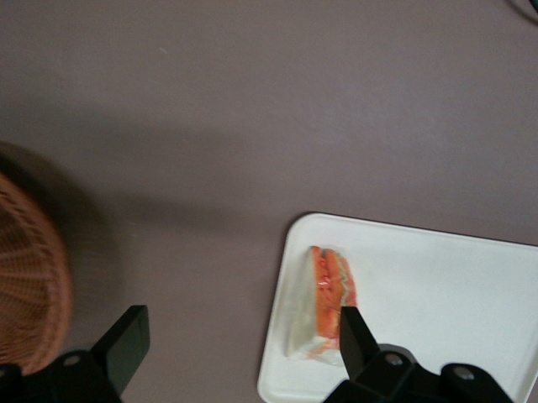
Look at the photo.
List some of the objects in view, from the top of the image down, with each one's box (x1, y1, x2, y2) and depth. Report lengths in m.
- brown wicker basket: [0, 174, 72, 374], 0.357 m
- white tray: [258, 213, 538, 403], 0.415 m
- wrapped sandwich: [287, 246, 356, 364], 0.339 m

